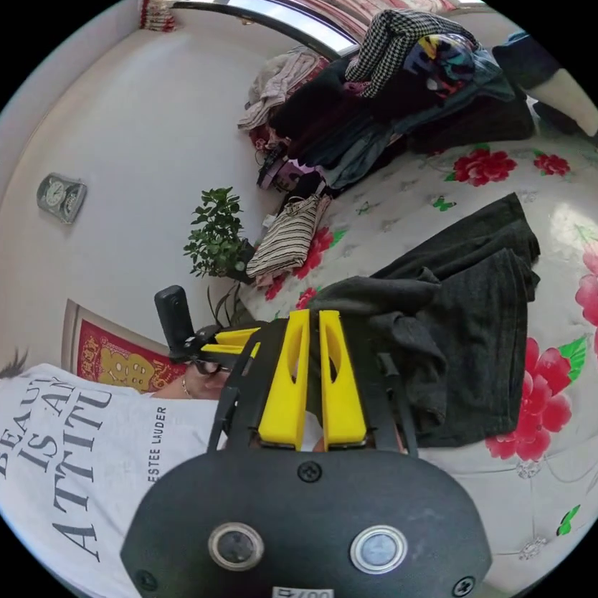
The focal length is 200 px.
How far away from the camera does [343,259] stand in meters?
0.639

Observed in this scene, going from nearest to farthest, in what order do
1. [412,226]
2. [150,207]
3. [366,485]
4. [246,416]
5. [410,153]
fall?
1. [366,485]
2. [246,416]
3. [412,226]
4. [410,153]
5. [150,207]

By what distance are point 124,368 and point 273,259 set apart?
1.939 metres

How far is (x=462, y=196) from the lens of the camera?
1.176 feet

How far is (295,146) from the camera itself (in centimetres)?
75.2

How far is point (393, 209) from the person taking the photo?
55.1 cm

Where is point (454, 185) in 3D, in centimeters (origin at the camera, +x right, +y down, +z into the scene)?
(40.6, -30.7, 38.8)

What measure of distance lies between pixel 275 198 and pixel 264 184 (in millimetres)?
167

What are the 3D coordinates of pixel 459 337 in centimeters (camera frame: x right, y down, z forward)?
(24.6, 5.4, 24.5)

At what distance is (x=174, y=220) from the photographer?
4.526 ft

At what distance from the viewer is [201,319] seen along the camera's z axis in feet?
5.180

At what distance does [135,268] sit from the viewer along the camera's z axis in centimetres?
129.3

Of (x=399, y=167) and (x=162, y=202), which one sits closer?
(x=399, y=167)

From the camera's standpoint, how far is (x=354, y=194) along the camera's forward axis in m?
0.790

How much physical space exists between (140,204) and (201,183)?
0.530m

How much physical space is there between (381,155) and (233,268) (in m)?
0.887

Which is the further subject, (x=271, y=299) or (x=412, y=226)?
(x=271, y=299)

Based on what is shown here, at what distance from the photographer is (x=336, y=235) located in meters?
0.742

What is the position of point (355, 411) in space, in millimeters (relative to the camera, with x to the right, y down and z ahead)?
(20, 39, 62)

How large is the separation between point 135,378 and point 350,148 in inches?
98.41

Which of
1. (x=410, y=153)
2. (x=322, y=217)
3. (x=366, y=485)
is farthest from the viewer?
(x=322, y=217)

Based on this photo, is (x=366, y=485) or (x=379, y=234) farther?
(x=379, y=234)

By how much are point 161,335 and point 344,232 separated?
1657 millimetres
